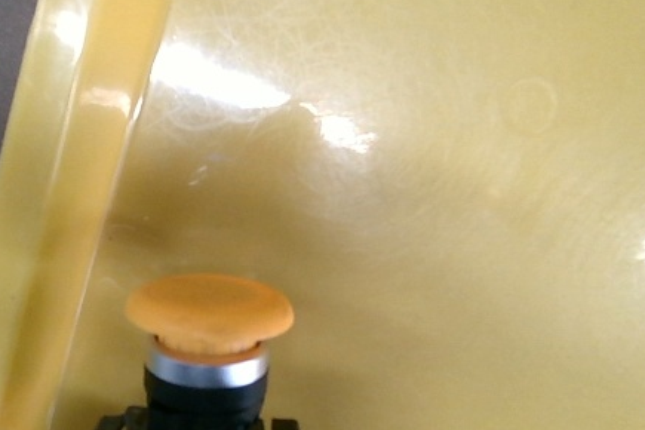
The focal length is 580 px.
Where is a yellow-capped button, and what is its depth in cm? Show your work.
Location: (200, 315)
Edges: (128, 315), (292, 315)
Size in the image = 292 - 128 = 164 px
Physical size: about 4.0 cm
Distance = focal length * physical size / size in the image = 580 * 4.0 / 164 = 14.1 cm
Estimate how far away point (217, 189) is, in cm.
16.8
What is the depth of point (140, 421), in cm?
14.4
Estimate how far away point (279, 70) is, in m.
0.162
